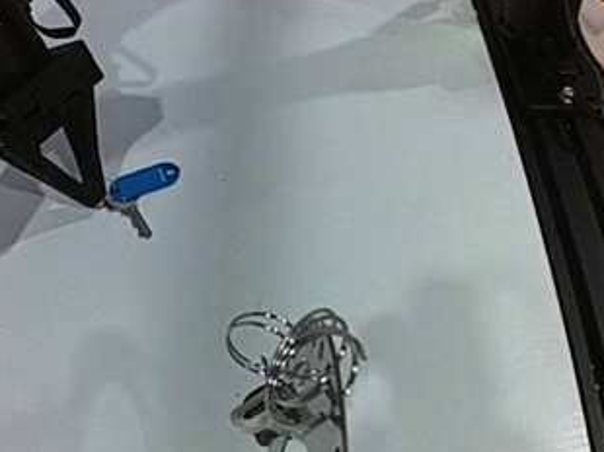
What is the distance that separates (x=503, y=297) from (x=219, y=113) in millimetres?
244

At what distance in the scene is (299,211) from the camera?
1.396 ft

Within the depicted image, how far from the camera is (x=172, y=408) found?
1.141ft

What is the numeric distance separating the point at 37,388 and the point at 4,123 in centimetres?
15.4

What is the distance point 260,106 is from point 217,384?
22.1 cm

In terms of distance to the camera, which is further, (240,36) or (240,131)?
(240,36)

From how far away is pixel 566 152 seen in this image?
0.442m

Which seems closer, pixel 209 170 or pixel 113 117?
pixel 209 170

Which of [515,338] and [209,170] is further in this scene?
[209,170]

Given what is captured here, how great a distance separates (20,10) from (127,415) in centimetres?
23.8

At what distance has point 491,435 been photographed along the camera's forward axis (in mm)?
325

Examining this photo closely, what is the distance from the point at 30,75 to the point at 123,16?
0.825 ft

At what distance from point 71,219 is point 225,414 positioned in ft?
0.592

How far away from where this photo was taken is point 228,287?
39.3 centimetres

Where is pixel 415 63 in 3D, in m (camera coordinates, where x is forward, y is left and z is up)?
(0.510, -0.088, 0.128)

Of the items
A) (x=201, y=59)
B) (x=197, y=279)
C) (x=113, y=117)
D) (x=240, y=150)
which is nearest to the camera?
(x=197, y=279)

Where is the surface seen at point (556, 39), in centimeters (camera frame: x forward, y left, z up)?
(48.7, -19.8, 14.7)

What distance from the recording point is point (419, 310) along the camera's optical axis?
0.374m

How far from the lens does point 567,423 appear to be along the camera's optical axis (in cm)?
32.4

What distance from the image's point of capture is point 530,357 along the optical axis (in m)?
0.350

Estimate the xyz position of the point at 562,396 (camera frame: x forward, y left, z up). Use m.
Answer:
(0.334, -0.140, -0.091)

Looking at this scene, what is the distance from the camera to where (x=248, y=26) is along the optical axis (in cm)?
55.5

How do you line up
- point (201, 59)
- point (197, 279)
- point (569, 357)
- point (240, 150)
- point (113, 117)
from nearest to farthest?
point (569, 357)
point (197, 279)
point (240, 150)
point (113, 117)
point (201, 59)
